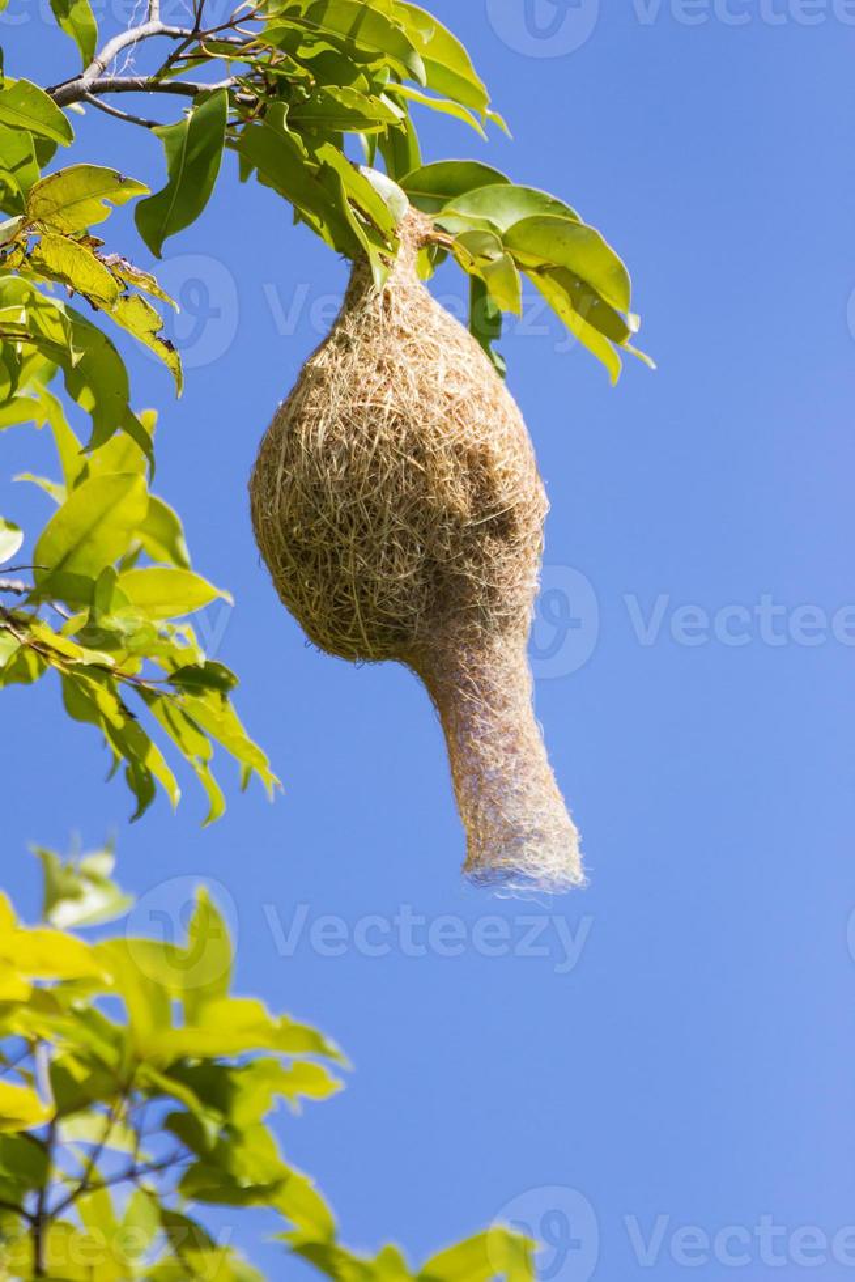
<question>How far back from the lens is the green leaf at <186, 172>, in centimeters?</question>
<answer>Estimated at 143 centimeters.</answer>
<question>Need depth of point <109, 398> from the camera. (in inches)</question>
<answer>56 inches, roughly.</answer>
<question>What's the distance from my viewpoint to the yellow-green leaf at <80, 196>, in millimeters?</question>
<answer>Looks like 1374 millimeters.</answer>
